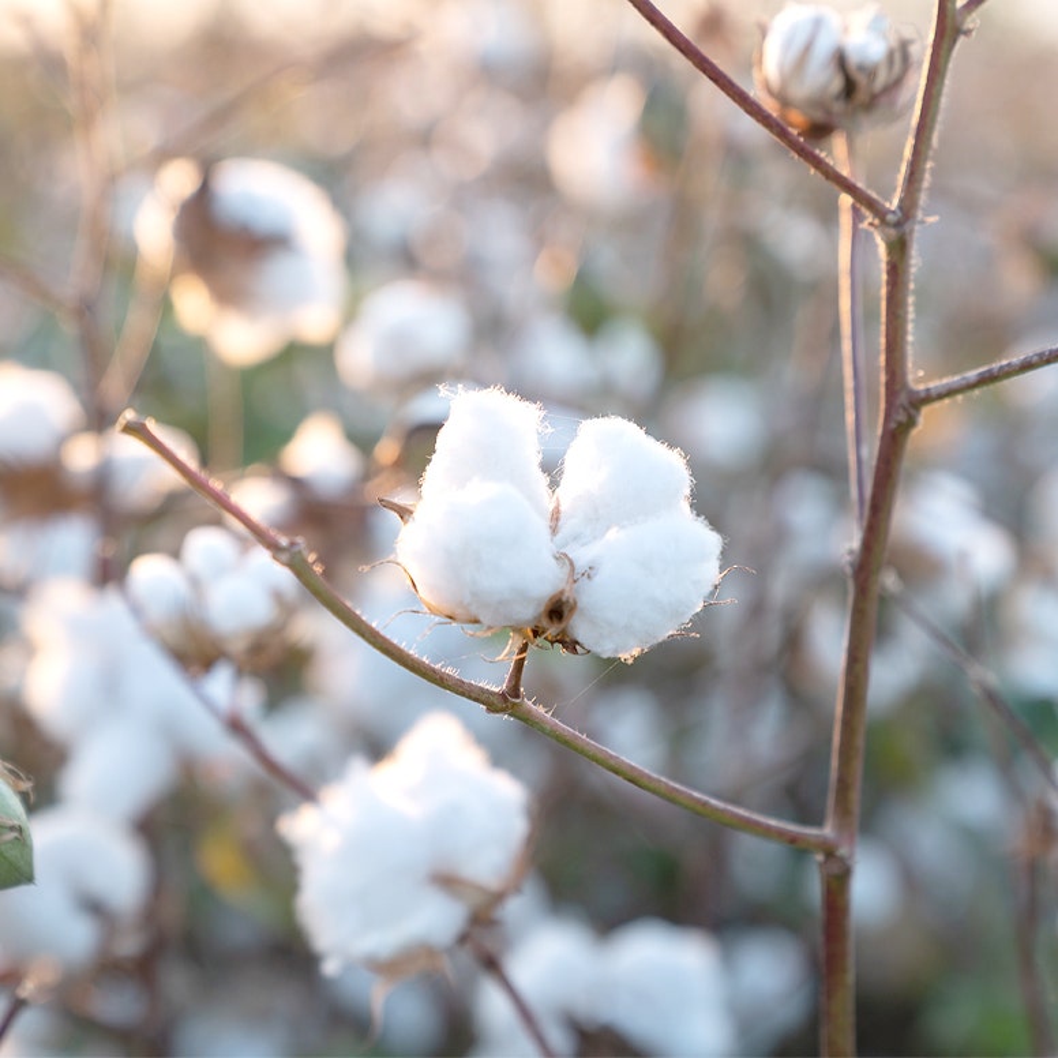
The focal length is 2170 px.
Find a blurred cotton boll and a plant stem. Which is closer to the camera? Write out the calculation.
Blurred cotton boll: pixel (406, 852), depth ≈ 58.5 cm
Plant stem: pixel (878, 540), depth ≈ 48.9 cm
Compare the depths: 48.9 < 58.5
Answer: plant stem
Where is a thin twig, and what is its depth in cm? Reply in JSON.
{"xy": [472, 689], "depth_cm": 42.2}
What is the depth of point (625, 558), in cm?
42.6
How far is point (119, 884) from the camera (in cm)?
68.3
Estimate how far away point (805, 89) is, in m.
0.563
